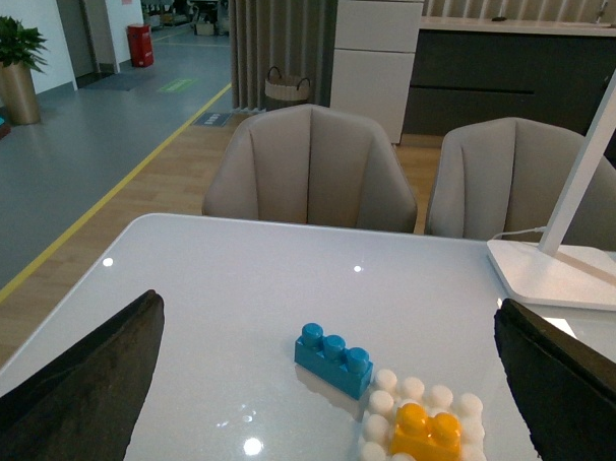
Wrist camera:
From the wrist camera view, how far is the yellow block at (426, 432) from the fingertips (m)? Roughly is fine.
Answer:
0.36
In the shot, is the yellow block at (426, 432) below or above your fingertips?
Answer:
below
